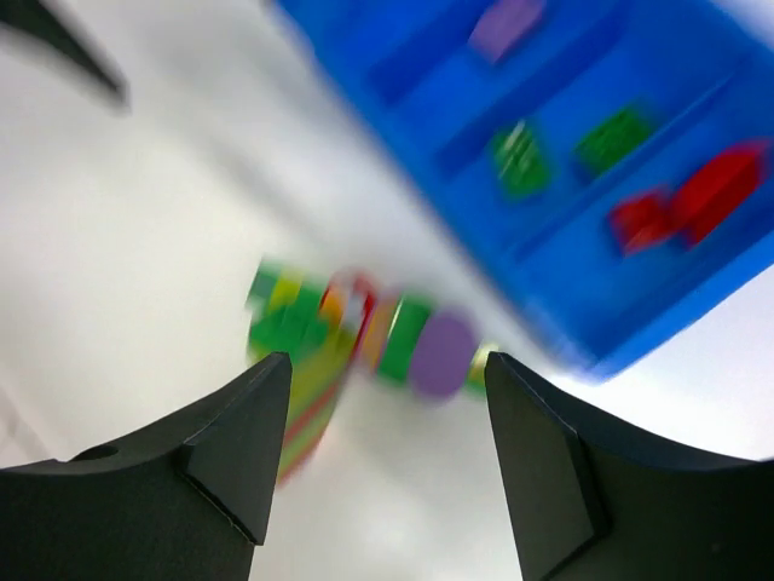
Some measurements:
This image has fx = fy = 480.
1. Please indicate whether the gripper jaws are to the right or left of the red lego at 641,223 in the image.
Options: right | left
left
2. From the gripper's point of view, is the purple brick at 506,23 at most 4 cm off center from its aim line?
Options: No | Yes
No
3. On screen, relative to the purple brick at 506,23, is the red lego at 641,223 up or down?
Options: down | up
down
